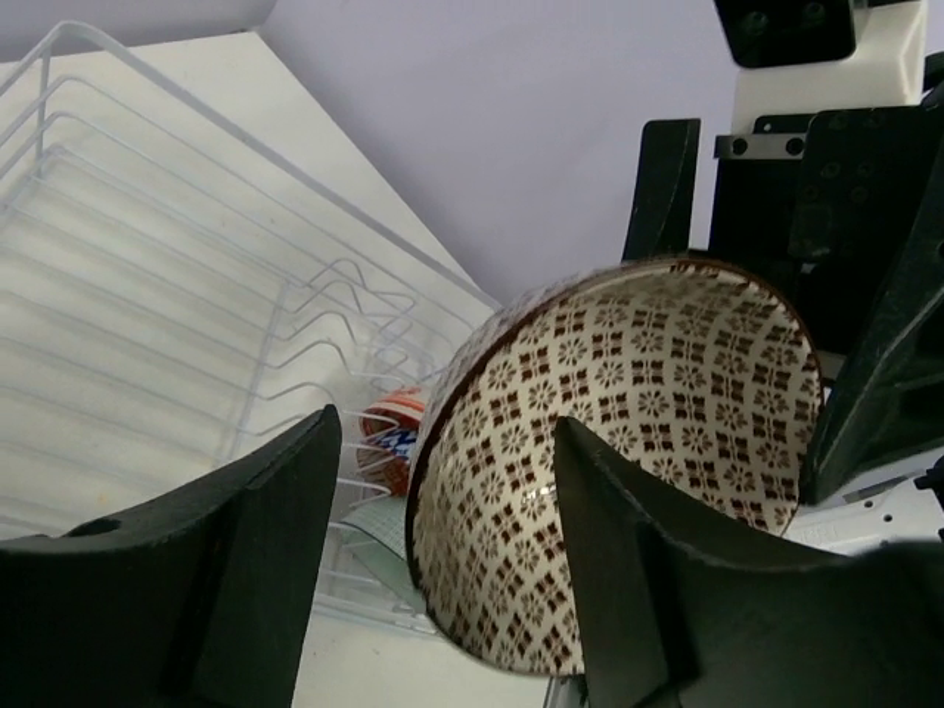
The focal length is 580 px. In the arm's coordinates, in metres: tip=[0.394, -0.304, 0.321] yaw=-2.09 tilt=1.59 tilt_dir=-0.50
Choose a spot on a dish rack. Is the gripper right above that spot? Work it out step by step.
Dish rack: at (221, 295)
Going straight down, the gripper lands at: (108, 649)
Gap right in the image: about -0.019 m (measured in the arm's xy plane; from this camera angle, the point appears right of the landing spot)
Gap up in the image: about 0.270 m
Image right, in the arm's axes = (cos(yaw), sin(yaw)) = (cos(-2.09), sin(-2.09)) = (-0.496, -0.868)
Image up, in the arm's axes = (-sin(yaw), cos(yaw)) = (0.868, -0.496)
Move = gap right * image right + gap up * image up = -0.019 * (-0.496, -0.868) + 0.270 * (0.868, -0.496) = (0.244, -0.117) m
Target = tip + move = (0.394, -0.304) + (0.244, -0.117) = (0.638, -0.421) m
Length of the move = sqrt(0.244^2 + (-0.117)^2) = 0.271 m
Lined up (within 0.02 m)? 0.271 >= 0.02, so no
